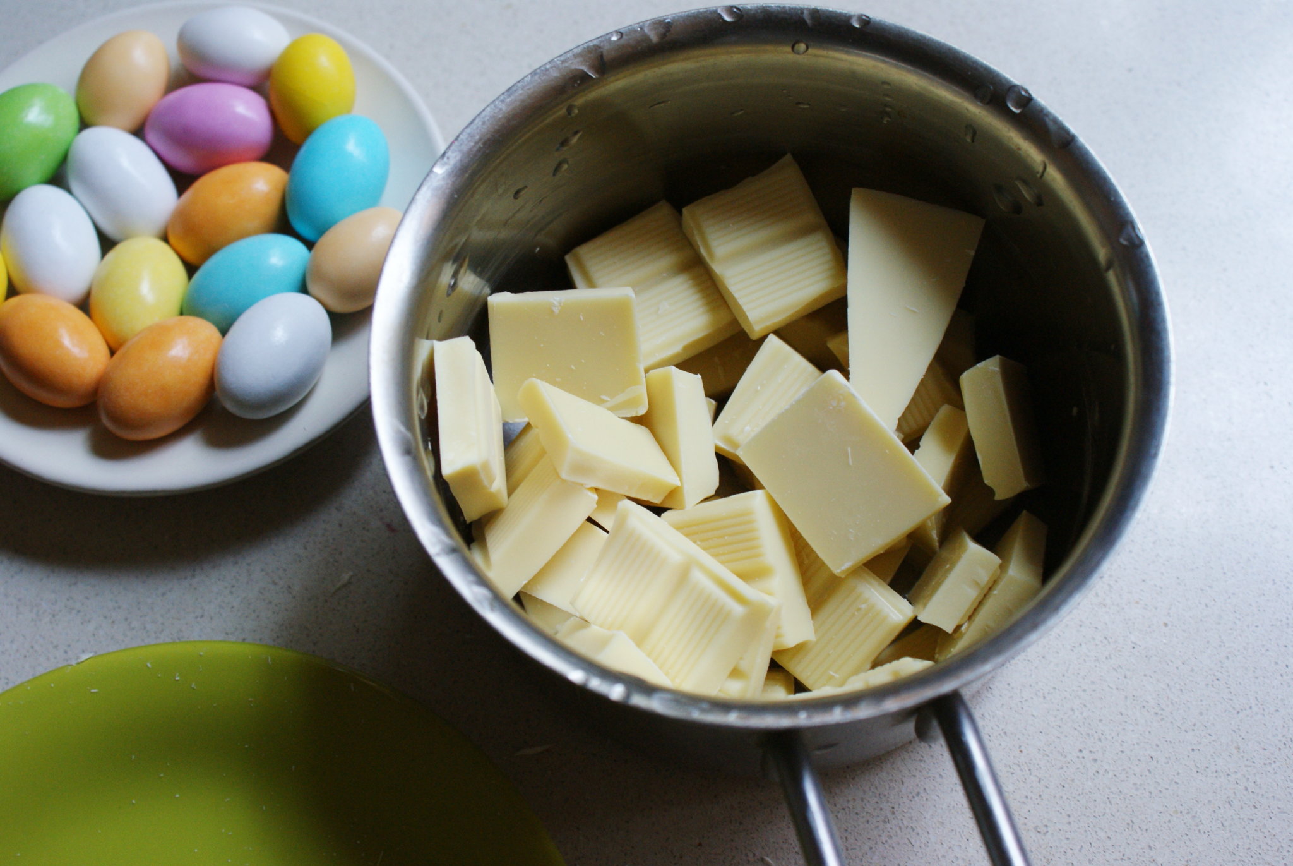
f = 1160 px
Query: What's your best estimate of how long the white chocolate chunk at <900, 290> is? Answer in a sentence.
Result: The longest measurement of the white chocolate chunk at <900, 290> is around 4.5 cm.
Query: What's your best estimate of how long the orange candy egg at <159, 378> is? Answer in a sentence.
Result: The longest measurement of the orange candy egg at <159, 378> is around 3.1 cm.
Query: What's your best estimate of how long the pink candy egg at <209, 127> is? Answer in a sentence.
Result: The longest measurement of the pink candy egg at <209, 127> is around 3.0 cm.
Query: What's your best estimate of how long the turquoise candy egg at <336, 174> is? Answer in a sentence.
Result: The longest measurement of the turquoise candy egg at <336, 174> is around 3.0 cm.
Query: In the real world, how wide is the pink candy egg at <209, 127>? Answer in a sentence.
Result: The true width of the pink candy egg at <209, 127> is 1.9 cm.
